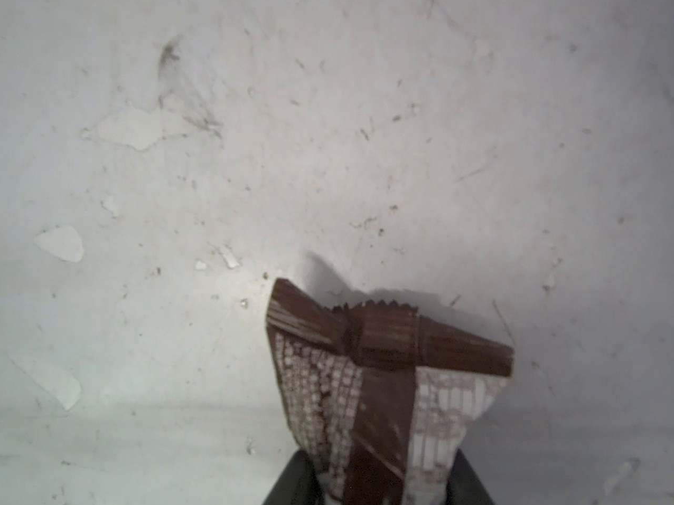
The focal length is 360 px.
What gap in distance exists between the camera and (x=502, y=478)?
0.299ft

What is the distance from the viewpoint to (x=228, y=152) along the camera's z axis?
0.10 meters

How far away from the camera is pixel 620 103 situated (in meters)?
0.07

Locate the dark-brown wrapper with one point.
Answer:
[382, 373]

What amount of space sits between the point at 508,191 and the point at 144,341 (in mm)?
113

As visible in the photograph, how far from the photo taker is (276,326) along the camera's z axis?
83mm

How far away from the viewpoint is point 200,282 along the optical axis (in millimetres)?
107

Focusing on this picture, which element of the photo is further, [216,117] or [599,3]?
[216,117]

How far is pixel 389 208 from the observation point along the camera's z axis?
89 mm

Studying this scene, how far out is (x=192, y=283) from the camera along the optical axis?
4.27 inches

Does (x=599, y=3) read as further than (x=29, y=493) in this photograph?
No

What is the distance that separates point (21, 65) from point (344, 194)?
101 millimetres

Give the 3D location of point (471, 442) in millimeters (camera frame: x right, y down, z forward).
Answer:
(37, 49, 92)

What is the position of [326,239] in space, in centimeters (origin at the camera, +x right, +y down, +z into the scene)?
(-0.2, -0.3, 9.5)

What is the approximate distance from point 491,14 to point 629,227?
0.06 m

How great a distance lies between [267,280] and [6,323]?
0.10 metres

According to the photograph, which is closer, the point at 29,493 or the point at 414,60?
the point at 414,60

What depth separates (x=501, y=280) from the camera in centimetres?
8.4
